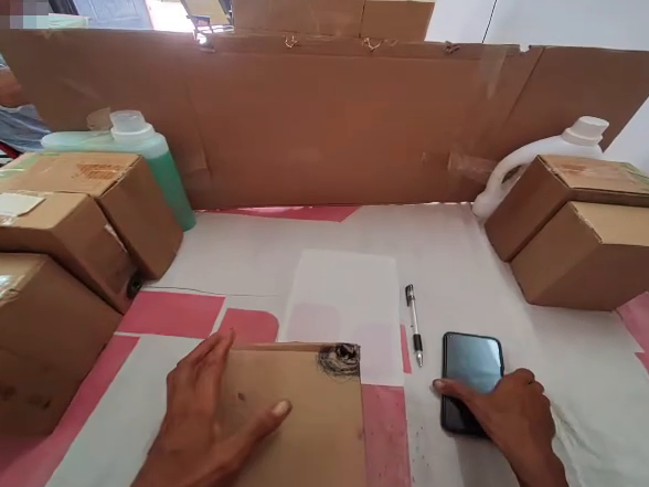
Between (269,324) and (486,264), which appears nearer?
(269,324)

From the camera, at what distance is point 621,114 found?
0.585 m

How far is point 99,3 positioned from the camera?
111.62 inches

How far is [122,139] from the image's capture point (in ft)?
1.655

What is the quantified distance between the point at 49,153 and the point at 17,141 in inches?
29.13

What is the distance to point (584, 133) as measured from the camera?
22.51 inches

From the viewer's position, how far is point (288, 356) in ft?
1.302

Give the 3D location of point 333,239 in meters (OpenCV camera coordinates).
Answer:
(0.019, -0.012, 0.684)

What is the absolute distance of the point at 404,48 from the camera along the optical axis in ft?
1.557

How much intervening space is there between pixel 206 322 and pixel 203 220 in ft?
0.945

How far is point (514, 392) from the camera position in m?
0.434

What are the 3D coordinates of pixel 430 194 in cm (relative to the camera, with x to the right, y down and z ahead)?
(23.5, -14.4, 77.0)

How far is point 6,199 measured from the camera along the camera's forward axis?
39.2 centimetres

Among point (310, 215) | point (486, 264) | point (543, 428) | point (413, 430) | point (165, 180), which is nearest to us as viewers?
point (543, 428)

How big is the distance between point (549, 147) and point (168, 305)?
73.2 cm

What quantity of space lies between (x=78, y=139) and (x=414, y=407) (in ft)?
2.189

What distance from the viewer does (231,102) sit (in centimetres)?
52.8

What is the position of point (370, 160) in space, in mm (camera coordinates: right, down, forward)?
(89, -212, 661)

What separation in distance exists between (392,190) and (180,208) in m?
0.421

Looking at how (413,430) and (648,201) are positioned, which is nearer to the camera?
(413,430)

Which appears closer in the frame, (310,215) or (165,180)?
(165,180)

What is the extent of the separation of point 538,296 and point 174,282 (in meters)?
0.595

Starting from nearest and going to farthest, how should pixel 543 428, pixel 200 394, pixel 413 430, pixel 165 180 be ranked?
pixel 200 394 < pixel 543 428 < pixel 413 430 < pixel 165 180
